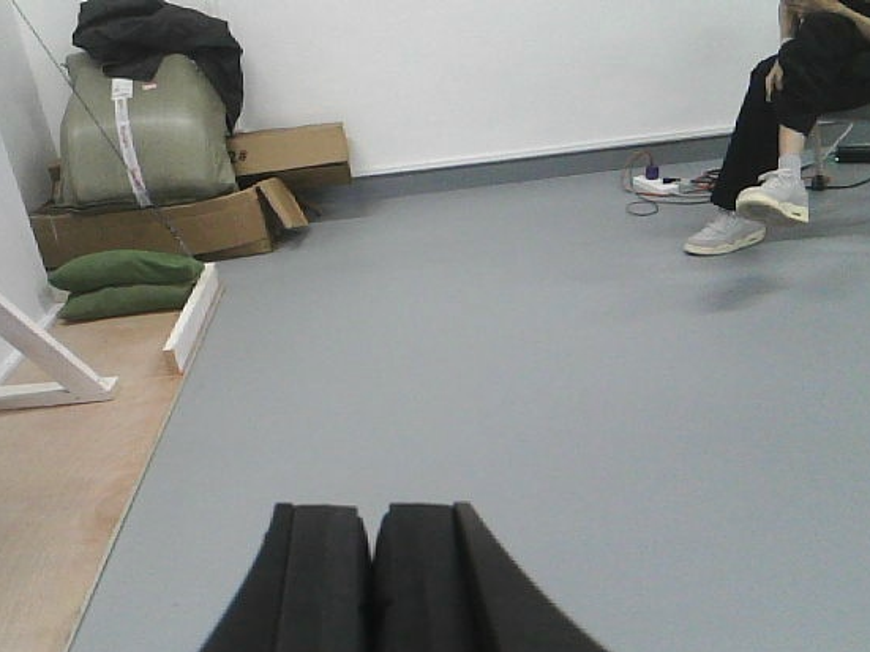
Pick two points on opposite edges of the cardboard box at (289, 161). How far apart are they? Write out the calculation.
Real size: about 23.0 cm
Endpoints: (286, 129), (292, 189)
Size in pixels = sqrt((292 - 286)^2 + (189 - 129)^2) = 60 px
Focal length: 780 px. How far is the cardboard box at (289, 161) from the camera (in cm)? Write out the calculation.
Depth = focal length * real size / size in pixels = 780 * 23.0 / 60 = 299.0 cm
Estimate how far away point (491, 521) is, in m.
1.453
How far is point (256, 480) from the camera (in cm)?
168.7
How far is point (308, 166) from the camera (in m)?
3.062
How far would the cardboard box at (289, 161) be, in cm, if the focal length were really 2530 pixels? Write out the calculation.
Depth = focal length * real size / size in pixels = 2530 * 23.0 / 60 = 969.8 cm
